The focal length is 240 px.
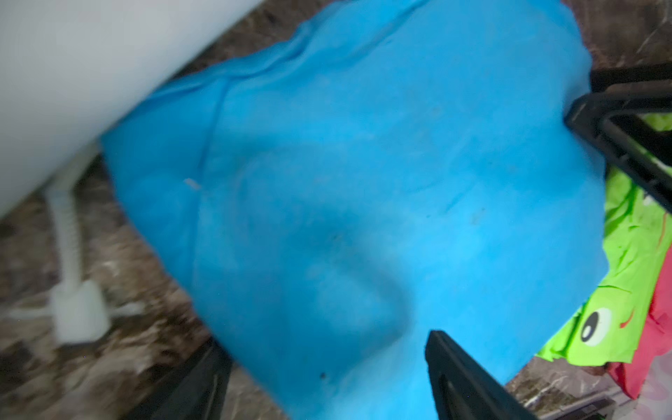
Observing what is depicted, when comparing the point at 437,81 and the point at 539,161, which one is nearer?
the point at 437,81

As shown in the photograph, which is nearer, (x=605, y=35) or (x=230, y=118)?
(x=230, y=118)

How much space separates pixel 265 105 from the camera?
75 mm

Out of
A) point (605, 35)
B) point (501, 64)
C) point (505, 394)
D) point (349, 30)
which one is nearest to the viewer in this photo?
point (505, 394)

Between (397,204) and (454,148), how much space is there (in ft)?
0.120

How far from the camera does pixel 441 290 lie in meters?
0.108

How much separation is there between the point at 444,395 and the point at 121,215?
0.401ft

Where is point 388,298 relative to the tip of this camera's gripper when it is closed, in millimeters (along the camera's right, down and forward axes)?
(24, -16, 2)

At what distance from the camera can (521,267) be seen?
0.422 ft

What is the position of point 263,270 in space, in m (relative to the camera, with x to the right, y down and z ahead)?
(-0.022, 0.019, 0.078)

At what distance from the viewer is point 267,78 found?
0.247 ft

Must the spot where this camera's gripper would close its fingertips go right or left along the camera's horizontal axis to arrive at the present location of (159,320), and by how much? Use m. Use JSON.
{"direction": "left", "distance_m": 0.060}

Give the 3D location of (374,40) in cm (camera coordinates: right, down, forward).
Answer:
(1.6, -5.8, 8.6)

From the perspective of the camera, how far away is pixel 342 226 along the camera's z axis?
0.288 ft

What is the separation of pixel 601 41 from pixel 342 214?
0.247 metres

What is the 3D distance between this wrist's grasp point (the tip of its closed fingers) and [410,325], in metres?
0.036

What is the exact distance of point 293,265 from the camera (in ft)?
0.270

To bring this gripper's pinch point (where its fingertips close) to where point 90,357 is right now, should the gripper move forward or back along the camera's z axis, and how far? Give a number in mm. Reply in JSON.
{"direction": "back", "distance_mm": 20}

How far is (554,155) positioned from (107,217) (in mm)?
201

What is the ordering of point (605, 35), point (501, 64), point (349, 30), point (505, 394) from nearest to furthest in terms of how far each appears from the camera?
1. point (505, 394)
2. point (349, 30)
3. point (501, 64)
4. point (605, 35)

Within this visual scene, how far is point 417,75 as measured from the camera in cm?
9.3

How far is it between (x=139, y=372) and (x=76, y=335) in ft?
0.075

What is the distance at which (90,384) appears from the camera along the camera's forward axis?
0.077 meters

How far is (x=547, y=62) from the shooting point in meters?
0.118

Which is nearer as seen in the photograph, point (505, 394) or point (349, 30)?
point (505, 394)

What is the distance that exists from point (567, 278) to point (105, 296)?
0.759 ft

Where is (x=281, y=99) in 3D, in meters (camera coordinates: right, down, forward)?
(-0.016, -0.033, 0.077)
